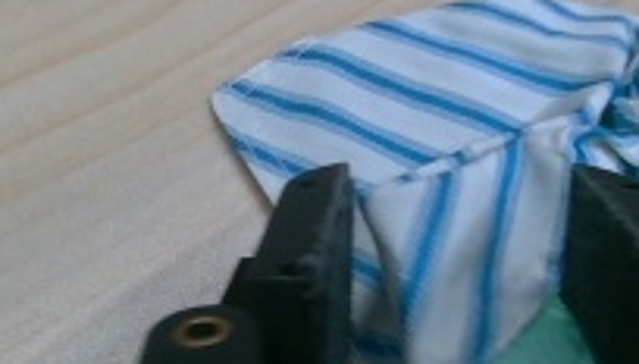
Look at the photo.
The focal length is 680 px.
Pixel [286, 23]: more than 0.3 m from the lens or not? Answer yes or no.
no
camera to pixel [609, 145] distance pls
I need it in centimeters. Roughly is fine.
12 cm
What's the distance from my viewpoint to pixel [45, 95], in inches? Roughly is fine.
6 in
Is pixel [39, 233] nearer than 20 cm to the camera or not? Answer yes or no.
yes
